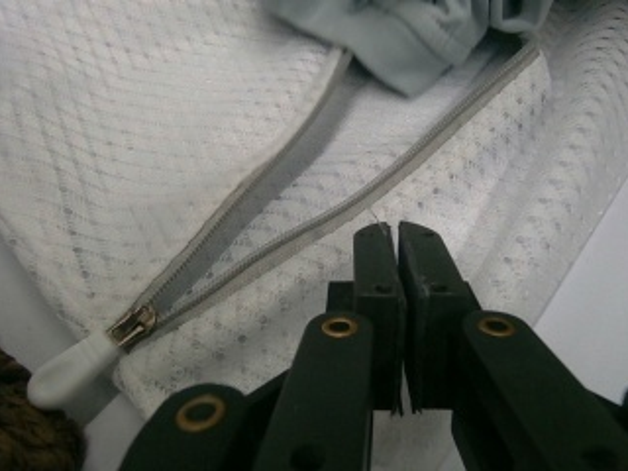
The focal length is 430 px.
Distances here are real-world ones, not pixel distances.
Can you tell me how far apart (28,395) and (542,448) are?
0.109 meters

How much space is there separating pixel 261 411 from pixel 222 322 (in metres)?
0.037

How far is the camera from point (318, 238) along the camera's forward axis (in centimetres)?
10.6

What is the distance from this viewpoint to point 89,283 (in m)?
0.102

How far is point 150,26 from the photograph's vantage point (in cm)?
17.3

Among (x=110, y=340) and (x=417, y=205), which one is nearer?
(x=110, y=340)

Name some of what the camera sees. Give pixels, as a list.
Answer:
- zip (326, 210)

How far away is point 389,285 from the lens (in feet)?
0.257

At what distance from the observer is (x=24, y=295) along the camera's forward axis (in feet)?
0.376

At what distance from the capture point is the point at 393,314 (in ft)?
0.248

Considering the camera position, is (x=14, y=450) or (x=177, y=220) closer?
(x=14, y=450)

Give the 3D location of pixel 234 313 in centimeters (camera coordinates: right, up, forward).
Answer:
(-1.8, -1.7, 9.8)

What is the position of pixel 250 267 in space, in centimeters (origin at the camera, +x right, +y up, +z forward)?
(-1.5, -0.8, 10.1)

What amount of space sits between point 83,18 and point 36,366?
13.2 cm

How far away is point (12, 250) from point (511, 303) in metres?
0.129

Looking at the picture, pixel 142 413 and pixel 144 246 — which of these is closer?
pixel 142 413

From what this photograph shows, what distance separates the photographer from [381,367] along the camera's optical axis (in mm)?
75

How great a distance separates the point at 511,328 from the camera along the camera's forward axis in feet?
0.212
